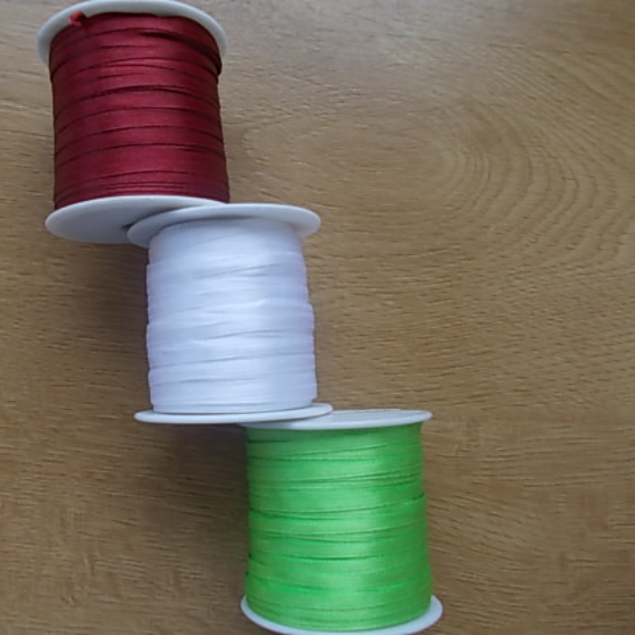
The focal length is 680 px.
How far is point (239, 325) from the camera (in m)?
0.162
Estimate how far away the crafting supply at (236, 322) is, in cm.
18.7
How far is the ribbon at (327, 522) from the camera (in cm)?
18.6
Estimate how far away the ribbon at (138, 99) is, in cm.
19.3
